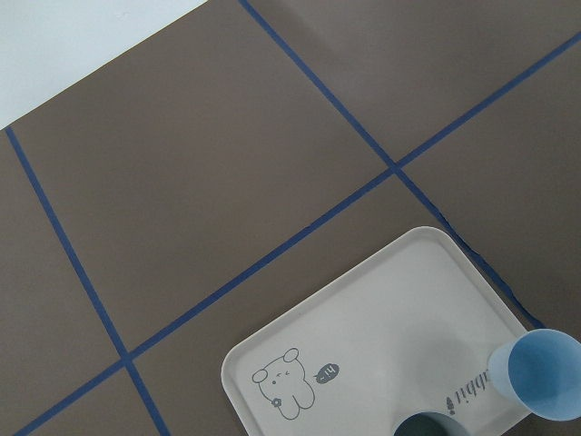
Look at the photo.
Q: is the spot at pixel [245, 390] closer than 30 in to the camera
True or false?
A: True
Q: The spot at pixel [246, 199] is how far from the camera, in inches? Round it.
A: 21
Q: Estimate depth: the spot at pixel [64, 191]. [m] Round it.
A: 0.58
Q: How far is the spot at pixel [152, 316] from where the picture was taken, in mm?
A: 508
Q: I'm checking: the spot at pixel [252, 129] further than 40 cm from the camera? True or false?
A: True
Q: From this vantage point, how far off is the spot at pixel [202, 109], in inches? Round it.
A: 23
